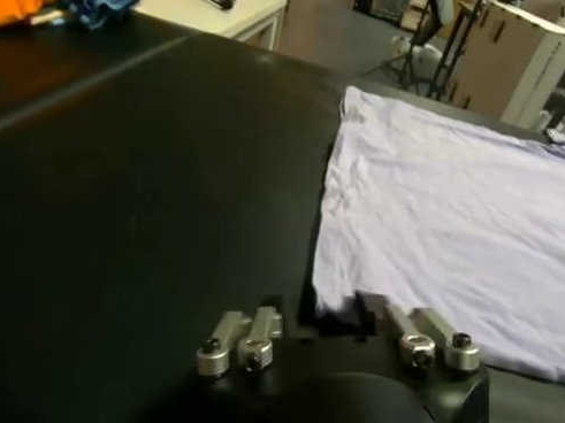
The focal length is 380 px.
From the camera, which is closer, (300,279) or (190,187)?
(300,279)

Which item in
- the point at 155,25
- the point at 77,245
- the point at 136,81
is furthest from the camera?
the point at 155,25

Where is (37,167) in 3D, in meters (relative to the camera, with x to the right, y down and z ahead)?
(-0.178, -0.032, 0.287)

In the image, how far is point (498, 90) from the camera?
129.5cm

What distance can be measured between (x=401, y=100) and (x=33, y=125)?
1.508 feet

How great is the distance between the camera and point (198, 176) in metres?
0.318

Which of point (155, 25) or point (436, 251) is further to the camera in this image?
point (155, 25)

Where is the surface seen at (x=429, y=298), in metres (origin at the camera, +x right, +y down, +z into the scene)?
(0.099, 0.058, 0.246)

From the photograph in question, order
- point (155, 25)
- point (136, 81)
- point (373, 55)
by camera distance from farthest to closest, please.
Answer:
point (373, 55)
point (155, 25)
point (136, 81)

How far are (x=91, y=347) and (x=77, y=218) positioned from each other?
0.099 metres

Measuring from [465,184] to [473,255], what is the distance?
122mm

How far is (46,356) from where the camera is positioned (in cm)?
18.0

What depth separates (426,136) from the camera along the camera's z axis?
46.6 centimetres

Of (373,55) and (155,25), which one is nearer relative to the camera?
(155,25)

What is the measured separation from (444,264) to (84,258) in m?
0.244

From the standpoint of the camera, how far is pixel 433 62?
3.491 m

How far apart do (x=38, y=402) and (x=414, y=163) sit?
36.6 centimetres

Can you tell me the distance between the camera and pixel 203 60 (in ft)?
1.722

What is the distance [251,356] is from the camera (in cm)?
15.3

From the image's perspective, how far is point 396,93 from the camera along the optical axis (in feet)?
1.903

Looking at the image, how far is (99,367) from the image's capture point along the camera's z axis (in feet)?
0.592

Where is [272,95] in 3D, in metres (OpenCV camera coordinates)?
(-0.012, -0.145, 0.477)

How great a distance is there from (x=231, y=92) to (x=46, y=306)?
0.331 m
